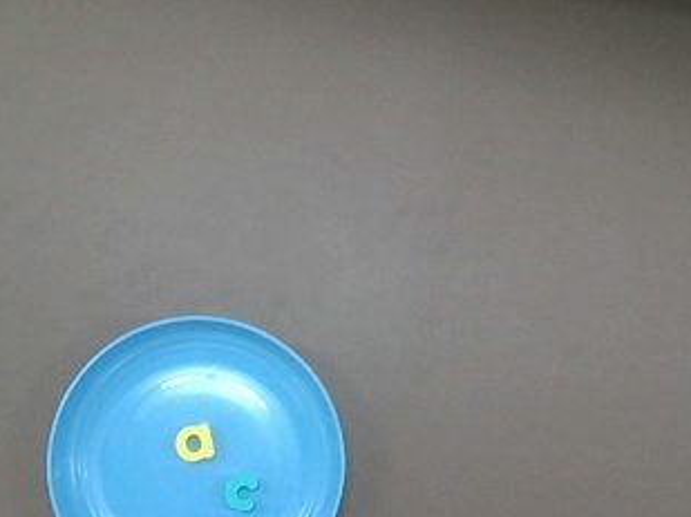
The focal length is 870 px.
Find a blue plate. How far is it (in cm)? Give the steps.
Pixel: (195, 444)
Endpoints: (48, 465), (345, 465)
Apparent size = 345 - 48 = 297 px
Actual size: about 19.9 cm
Distance from the camera = focal length * actual size / apparent size = 870 * 19.9 / 297 = 58.3 cm
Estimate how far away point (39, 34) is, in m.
0.610
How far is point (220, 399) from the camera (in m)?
0.597
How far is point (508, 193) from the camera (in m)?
0.620
